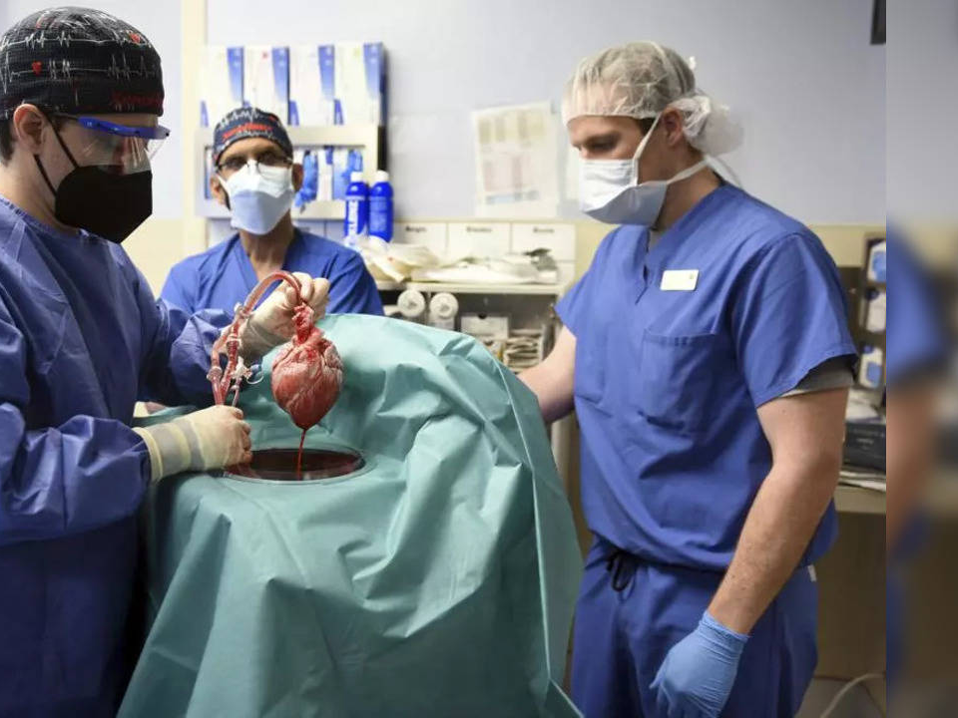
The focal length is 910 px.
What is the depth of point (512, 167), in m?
2.990
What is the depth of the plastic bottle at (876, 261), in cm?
270.3
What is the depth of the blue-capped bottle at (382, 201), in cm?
296.9
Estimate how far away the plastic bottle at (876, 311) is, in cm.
273.0
